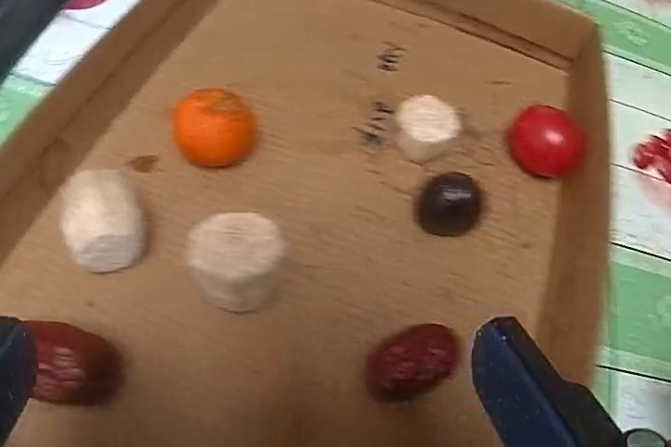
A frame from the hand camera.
Q: Depth estimate for the pale chunk at (x=235, y=262), please.
A: around 176 millimetres
Q: What's the pale chunk at (x=235, y=262)'s width?
A: around 30 millimetres
